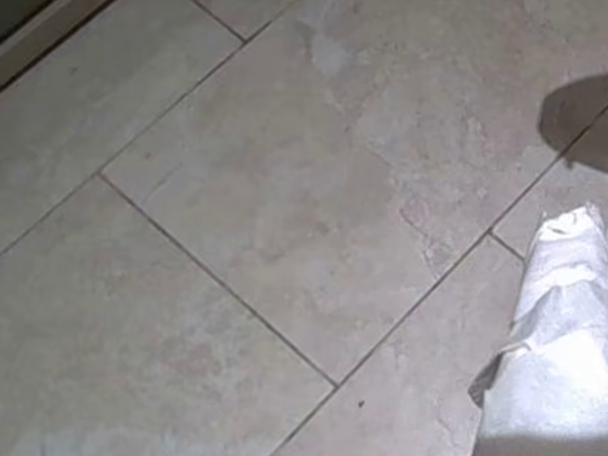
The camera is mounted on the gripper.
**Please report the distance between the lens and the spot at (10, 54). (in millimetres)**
1056 mm

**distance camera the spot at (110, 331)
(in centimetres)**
94.0 cm

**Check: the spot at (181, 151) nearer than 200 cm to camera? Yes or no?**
Yes

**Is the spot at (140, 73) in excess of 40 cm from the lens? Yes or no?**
Yes

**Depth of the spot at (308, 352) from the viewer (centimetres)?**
88.8 cm

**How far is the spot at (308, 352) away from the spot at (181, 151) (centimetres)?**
26.1 cm

